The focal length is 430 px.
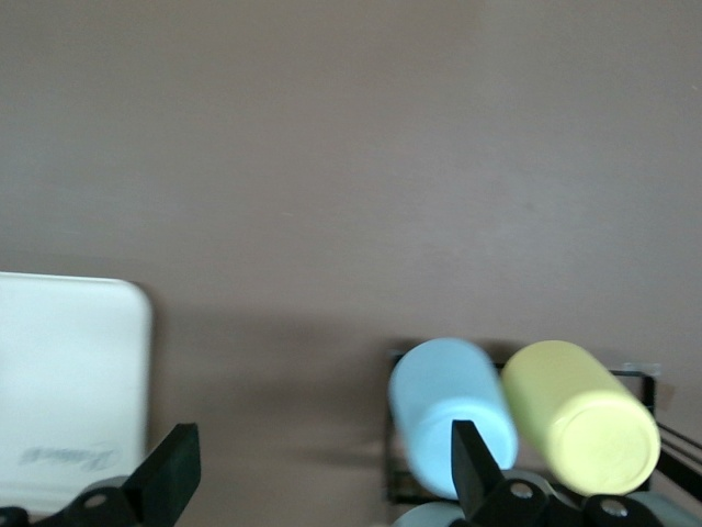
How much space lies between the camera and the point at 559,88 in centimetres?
37.6

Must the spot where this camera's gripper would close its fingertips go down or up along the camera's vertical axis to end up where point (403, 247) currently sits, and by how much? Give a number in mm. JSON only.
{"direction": "up", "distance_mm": 81}

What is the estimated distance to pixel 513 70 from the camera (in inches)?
14.90

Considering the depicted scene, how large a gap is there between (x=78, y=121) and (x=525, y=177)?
42.1 cm

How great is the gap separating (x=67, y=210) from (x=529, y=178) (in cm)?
43.2

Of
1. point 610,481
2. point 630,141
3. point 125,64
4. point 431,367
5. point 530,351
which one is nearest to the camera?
point 610,481

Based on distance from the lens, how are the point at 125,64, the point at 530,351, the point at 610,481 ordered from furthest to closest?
the point at 125,64 > the point at 530,351 > the point at 610,481

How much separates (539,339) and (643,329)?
92mm

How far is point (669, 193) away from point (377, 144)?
0.859 ft

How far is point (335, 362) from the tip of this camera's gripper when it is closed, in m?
0.227

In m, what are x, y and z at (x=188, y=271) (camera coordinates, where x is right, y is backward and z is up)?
(-0.156, -0.397, -0.003)

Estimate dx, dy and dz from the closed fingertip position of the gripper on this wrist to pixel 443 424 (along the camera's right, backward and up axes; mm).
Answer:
(59, -69, -23)

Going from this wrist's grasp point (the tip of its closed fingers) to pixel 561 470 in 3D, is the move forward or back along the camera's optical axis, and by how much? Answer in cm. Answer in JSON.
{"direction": "forward", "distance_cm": 6.0}

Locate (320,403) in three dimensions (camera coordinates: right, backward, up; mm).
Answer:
(-31, -391, -124)

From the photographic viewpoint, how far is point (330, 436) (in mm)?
390

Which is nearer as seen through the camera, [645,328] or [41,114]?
[645,328]

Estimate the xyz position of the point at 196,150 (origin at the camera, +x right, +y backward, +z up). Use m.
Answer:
(-0.147, -0.395, 0.109)

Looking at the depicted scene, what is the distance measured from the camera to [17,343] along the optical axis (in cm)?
40.5

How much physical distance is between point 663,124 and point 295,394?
0.408m

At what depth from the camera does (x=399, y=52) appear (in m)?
0.384

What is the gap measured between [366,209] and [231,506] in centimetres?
30.4

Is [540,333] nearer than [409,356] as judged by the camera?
No

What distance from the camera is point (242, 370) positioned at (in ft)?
1.295

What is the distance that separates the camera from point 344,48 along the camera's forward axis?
1.269 ft

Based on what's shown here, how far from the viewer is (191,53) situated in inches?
15.54

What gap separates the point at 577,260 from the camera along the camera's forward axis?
37.7 centimetres
